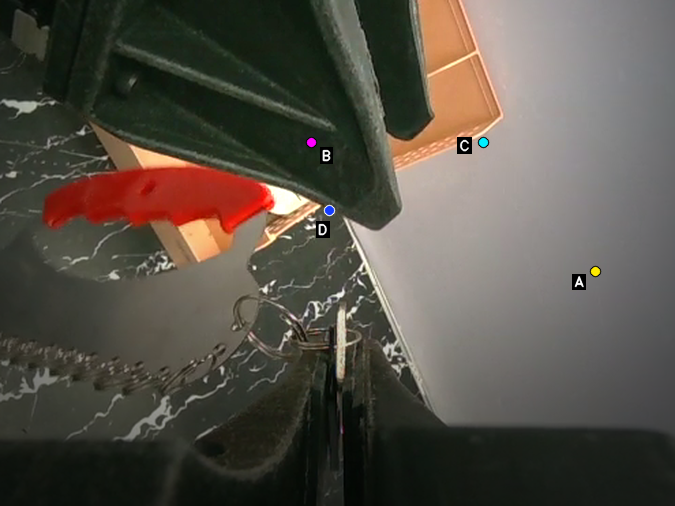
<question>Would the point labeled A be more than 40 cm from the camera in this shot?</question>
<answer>Yes</answer>
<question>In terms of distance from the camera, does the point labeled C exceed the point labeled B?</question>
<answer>Yes</answer>
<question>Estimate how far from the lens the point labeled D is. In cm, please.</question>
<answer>79.4 cm</answer>
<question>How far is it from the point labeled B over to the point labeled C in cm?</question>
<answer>60.6 cm</answer>
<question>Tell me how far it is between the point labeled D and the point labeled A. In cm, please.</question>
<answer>37.5 cm</answer>
